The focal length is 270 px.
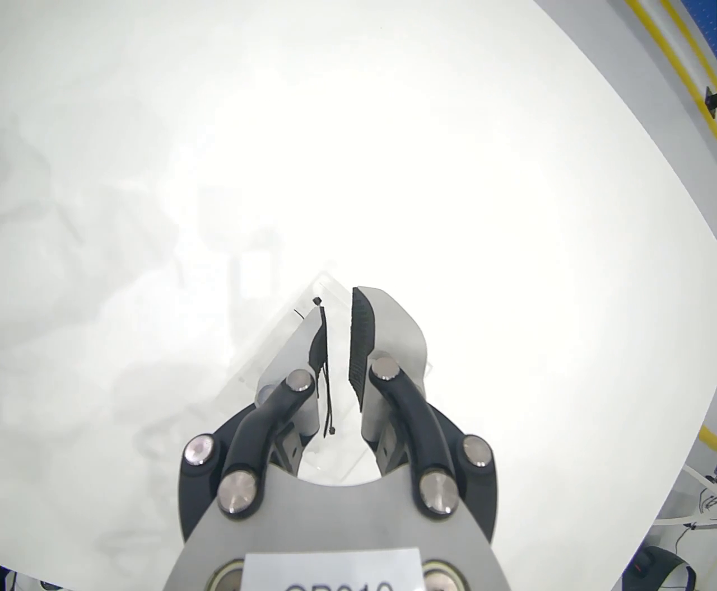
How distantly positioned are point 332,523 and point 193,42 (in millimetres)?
251

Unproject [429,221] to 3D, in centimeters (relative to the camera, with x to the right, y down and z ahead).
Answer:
(6.6, -5.8, 20.5)

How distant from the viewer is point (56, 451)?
0.532 feet

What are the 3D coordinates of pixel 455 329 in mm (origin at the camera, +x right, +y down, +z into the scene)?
(92, 27, 221)

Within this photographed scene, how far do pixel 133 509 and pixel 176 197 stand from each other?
0.21 m

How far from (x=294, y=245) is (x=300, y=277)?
0.02m

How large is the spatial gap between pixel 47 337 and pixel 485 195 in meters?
0.32

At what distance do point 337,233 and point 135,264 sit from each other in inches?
5.07

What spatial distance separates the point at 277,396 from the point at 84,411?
0.568 ft

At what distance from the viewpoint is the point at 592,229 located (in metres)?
0.24

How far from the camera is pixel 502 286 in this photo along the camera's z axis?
227 millimetres

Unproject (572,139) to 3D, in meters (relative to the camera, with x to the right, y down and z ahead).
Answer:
(0.214, -0.149, 0.225)

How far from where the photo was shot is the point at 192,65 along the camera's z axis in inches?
6.20

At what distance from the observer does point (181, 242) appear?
6.62 inches

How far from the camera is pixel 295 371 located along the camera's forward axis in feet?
0.28

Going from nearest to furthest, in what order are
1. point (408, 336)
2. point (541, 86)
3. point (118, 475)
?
point (408, 336), point (118, 475), point (541, 86)

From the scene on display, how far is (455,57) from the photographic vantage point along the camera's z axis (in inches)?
7.60

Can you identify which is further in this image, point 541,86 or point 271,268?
point 541,86

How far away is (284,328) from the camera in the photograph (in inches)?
7.44

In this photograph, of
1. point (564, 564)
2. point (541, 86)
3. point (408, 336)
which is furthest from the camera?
point (564, 564)

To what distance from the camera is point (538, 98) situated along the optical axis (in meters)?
0.21

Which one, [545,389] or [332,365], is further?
[545,389]

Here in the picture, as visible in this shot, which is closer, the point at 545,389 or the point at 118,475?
the point at 118,475
